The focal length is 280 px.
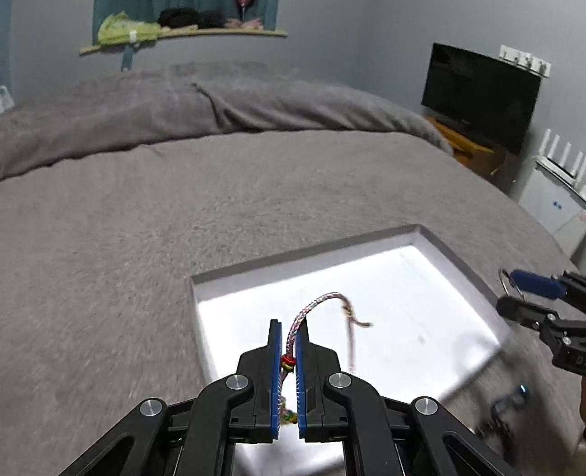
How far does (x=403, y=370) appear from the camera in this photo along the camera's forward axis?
0.215 m

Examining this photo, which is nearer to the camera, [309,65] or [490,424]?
[490,424]

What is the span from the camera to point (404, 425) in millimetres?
61

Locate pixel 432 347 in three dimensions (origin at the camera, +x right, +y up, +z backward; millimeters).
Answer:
(138, -105, -234)

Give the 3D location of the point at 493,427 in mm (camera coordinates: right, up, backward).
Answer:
(190, -171, -163)

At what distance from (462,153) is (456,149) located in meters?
0.034

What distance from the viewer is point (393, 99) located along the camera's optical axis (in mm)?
1927

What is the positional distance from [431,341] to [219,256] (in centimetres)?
25.2

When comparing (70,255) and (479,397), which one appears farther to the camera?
(70,255)

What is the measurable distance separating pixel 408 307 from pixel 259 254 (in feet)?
0.589

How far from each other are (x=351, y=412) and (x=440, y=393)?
199mm

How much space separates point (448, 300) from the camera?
0.283 meters

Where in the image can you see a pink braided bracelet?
(326, 298)

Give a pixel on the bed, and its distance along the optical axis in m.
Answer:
(107, 231), 0.336 m

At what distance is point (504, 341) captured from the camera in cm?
23.8

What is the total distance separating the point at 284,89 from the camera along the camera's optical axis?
70.3 cm

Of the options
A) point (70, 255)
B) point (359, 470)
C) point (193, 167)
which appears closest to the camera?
point (359, 470)

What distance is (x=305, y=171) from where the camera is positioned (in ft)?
1.681

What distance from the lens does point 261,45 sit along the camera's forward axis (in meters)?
1.830
